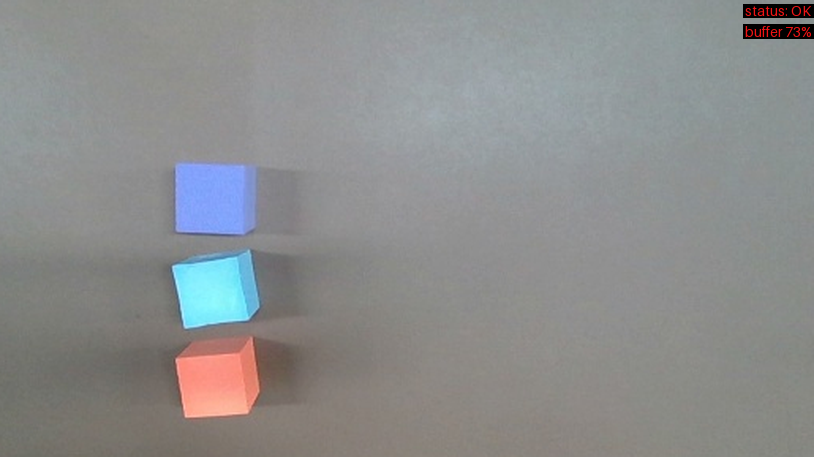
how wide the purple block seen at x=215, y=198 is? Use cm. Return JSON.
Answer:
{"estimate_cm": 7.2}
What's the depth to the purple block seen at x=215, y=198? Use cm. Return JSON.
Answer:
{"estimate_cm": 53.8}
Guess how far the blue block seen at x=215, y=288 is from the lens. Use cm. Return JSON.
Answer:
{"estimate_cm": 55.1}
